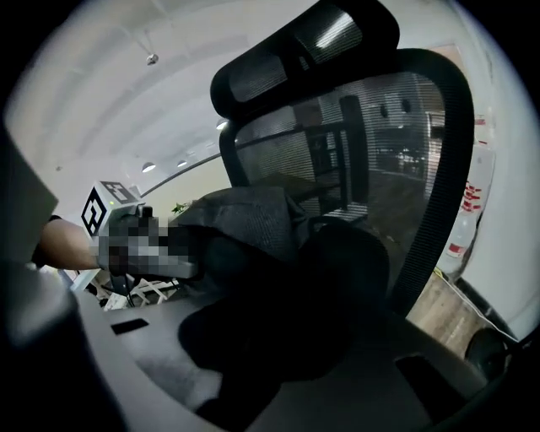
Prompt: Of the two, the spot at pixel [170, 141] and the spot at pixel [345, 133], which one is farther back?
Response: spot at pixel [170, 141]

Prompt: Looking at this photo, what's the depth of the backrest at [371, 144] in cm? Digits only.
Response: 14.8

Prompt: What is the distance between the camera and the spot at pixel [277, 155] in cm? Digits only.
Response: 26.0

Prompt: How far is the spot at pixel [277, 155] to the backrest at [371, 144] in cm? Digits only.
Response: 18.1

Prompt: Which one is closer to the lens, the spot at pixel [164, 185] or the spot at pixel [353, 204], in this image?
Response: spot at pixel [353, 204]

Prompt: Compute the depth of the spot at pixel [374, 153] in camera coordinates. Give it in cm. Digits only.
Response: 15.0

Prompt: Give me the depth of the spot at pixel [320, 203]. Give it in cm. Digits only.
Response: 24.2

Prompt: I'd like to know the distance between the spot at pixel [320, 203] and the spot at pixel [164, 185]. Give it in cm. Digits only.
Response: 109.1

